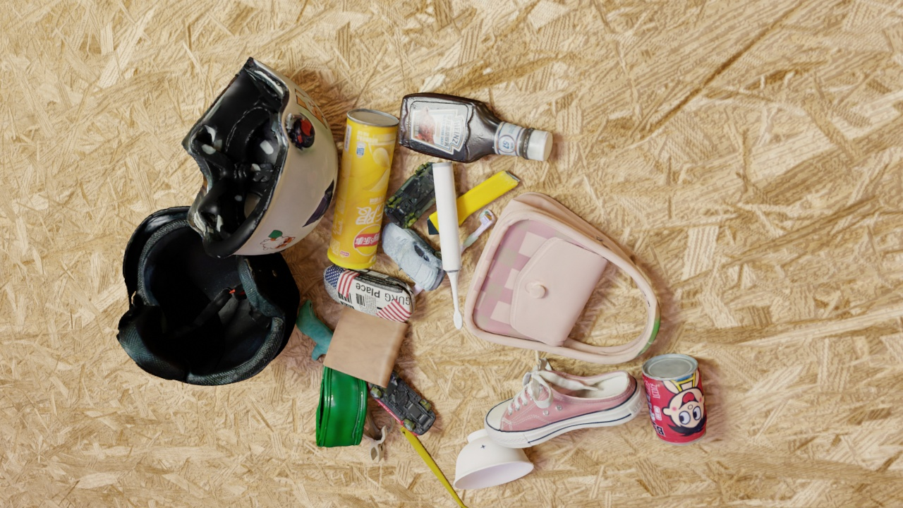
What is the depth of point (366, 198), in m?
0.856
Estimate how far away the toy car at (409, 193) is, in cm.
87.7
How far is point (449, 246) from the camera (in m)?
0.834
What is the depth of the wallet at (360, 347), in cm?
98.2
